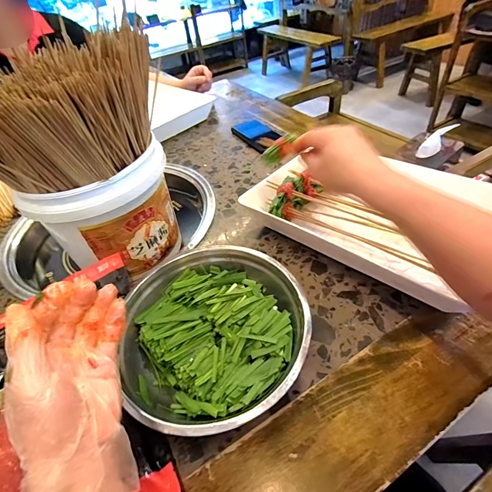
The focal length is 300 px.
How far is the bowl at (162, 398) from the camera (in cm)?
35.0
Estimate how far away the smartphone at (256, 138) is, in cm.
75.0
